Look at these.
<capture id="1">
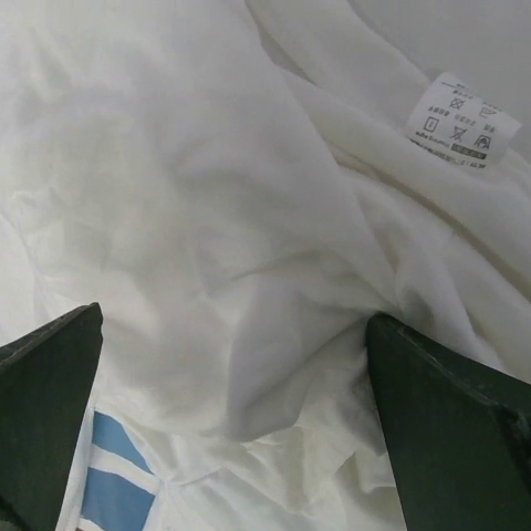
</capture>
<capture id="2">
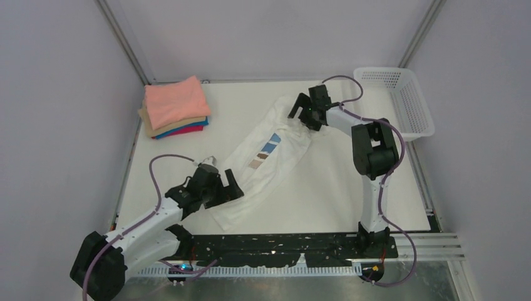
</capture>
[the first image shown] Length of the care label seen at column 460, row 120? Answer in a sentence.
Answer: I'd put the care label seen at column 460, row 120 at 25 mm.
